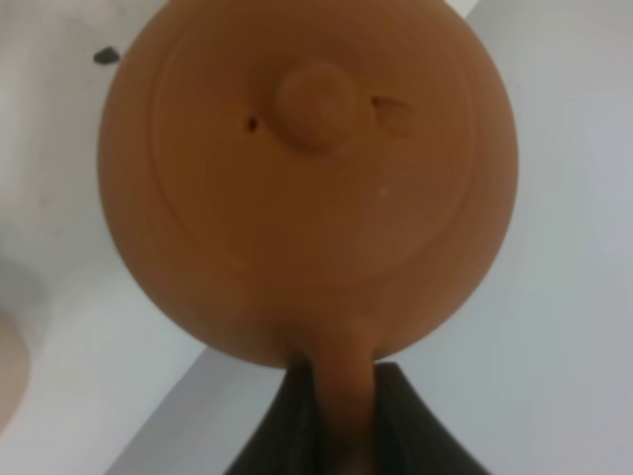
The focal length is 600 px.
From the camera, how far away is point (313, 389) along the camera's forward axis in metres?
0.104

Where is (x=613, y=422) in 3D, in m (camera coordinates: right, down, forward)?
(0.182, 0.113, 0.375)

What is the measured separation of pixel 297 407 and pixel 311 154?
0.178 feet

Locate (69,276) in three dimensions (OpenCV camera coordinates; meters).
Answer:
(-0.102, 0.015, 0.248)

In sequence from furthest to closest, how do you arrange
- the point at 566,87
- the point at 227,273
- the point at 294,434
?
1. the point at 566,87
2. the point at 227,273
3. the point at 294,434

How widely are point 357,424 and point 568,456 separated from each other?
0.328 metres

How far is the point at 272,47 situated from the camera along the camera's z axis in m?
0.130

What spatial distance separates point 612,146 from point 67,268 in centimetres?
30.8

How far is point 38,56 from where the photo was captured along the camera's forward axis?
0.180 metres

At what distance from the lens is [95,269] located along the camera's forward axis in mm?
258

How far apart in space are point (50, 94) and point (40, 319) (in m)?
0.102

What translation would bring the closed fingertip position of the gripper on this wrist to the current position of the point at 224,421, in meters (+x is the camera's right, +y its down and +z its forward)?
(-0.064, 0.088, 0.271)

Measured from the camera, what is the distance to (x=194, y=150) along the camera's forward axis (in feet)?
0.413

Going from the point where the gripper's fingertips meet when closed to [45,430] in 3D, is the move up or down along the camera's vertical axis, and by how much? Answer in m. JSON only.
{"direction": "down", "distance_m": 0.065}

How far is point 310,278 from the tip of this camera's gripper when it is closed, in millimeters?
22

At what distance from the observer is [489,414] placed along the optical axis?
377 millimetres

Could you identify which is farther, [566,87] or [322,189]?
[566,87]

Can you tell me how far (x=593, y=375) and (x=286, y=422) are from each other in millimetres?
334

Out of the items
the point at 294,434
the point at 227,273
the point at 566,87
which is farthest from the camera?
the point at 566,87

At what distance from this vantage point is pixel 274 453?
0.085 metres

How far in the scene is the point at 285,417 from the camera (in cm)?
9.4

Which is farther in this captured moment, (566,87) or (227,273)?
(566,87)

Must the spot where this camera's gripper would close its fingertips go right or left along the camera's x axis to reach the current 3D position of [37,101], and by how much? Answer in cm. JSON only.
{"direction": "left", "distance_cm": 8.9}

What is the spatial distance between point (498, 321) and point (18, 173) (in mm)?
283

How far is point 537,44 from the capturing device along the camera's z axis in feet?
1.193

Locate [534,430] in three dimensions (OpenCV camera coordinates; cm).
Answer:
(13.3, 11.9, 37.6)
